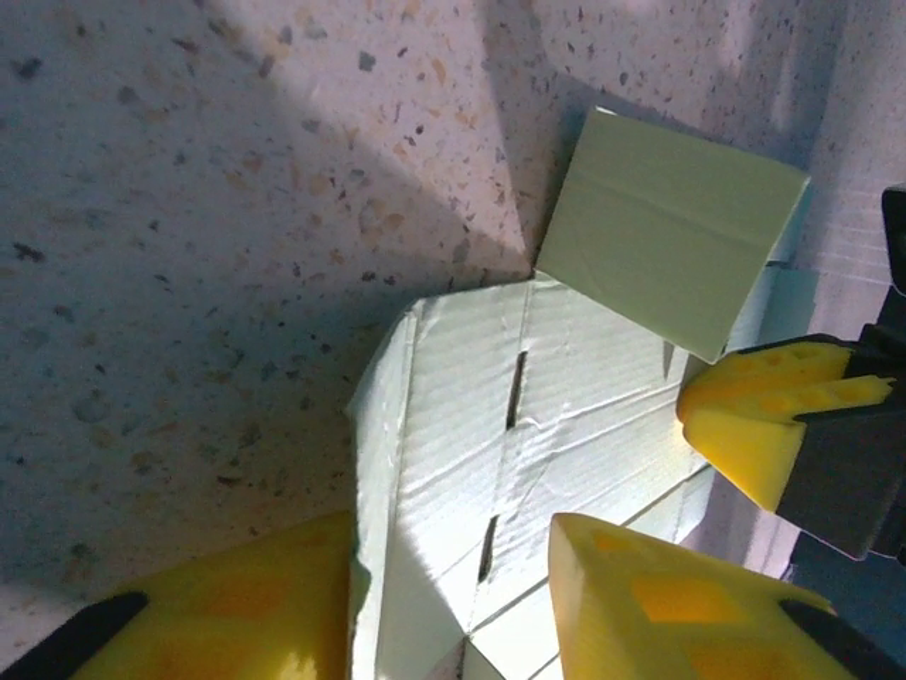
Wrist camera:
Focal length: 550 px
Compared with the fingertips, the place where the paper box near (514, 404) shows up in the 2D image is higher.
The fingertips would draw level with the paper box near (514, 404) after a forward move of 5 cm.
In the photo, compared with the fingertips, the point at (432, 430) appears higher.
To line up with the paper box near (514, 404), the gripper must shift right.
